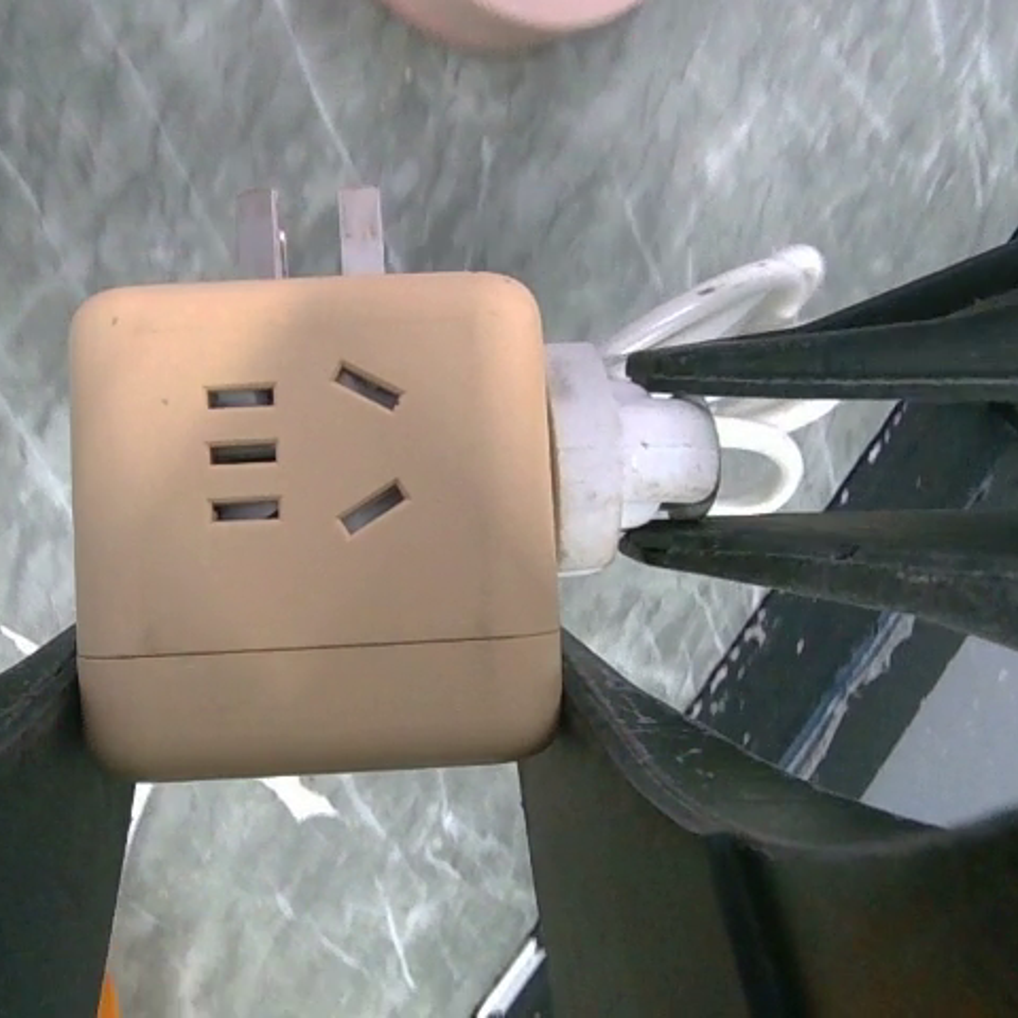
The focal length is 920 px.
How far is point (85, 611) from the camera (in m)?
0.102
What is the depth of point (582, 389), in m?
0.115
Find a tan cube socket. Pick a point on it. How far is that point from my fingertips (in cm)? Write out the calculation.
Where the fingertips would meet: at (337, 622), depth ~ 14.9 cm
Tan cube socket: at (312, 450), depth ~ 10.2 cm
Forward = object depth - fingertip depth = 10.2 - 14.9 = -4.7 cm
Right of the fingertips ~ -0.1 cm
Down from the fingertips ~ -2.5 cm
Total distance = sqrt(forward**2 + right**2 + down**2) = sqrt((-4.7)**2 + (-0.1)**2 + (-2.5)**2) = 5.3 cm
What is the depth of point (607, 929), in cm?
9.0
